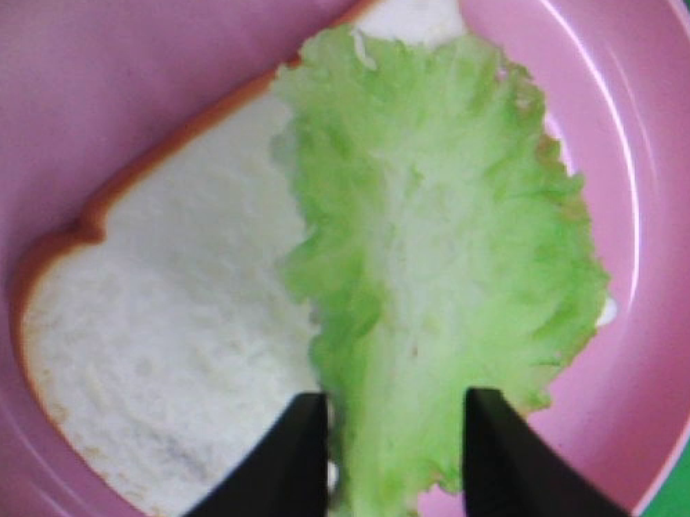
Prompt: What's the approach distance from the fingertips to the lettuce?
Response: 3.8 cm

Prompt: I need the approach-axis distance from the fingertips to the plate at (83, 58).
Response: 5.2 cm

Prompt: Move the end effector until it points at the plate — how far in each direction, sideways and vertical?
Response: left: 6.5 cm, then up: 6.1 cm

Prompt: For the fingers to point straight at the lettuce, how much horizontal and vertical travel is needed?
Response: right: 1.3 cm, then up: 1.7 cm

